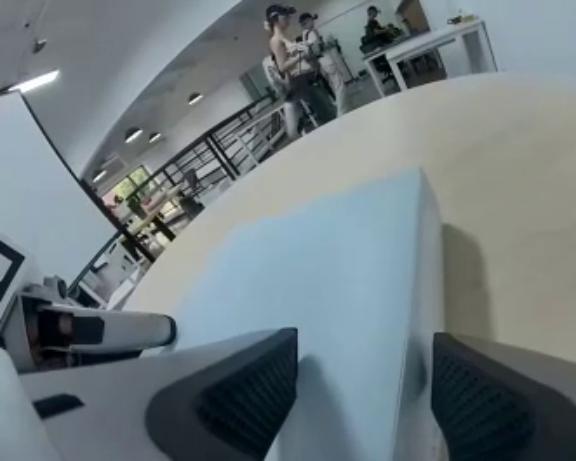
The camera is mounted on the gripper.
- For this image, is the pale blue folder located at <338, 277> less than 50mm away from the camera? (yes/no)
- No
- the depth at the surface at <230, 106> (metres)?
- 4.663m
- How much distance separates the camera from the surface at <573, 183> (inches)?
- 5.2in
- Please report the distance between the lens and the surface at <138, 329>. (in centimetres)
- 19.9cm
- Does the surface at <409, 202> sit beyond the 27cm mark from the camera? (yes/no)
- No
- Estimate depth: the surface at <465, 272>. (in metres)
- 0.161m
